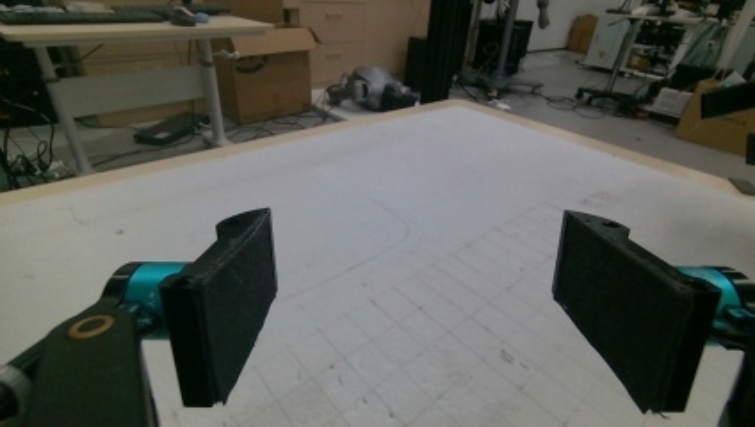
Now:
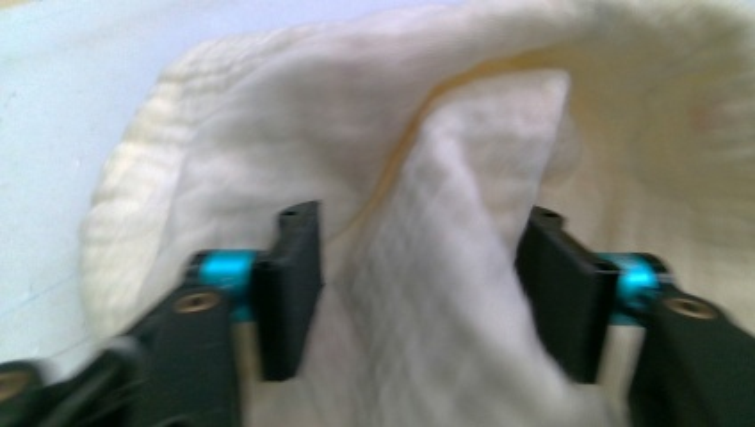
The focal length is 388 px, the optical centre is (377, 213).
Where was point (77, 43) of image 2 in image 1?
[251, 178]
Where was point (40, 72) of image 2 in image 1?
[236, 191]
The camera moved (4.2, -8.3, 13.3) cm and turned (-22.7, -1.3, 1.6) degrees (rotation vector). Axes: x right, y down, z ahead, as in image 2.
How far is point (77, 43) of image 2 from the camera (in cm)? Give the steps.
In image 1: (251, 178)
Lens distortion: small
With the camera's turn undone = (251, 178) rotated by (22.7, 1.3, -1.6) degrees = (243, 13)
Parallax in x = 243 - 77 = 166 px
Pixels from centre = 243 - 377 = -134 px
Depth = (focal length * move right - pixels from centre * move ahead) / parallax = (388 * 4.2 - (-134) * 13.3) / 166 = (1629.6 - (-1782.2)) / 166 = 3411.8 / 166 = 20.6 cm
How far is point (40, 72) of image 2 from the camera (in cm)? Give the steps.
In image 1: (236, 191)
Lens distortion: small
With the camera's turn undone = (236, 191) rotated by (22.7, 1.3, -1.6) degrees = (229, 30)
Parallax in x = 229 - 40 = 189 px
Pixels from centre = 229 - 377 = -148 px
Depth = (focal length * move right - pixels from centre * move ahead) / parallax = (388 * 4.2 - (-148) * 13.3) / 189 = (1629.6 - (-1968.4)) / 189 = 3598 / 189 = 19.0 cm
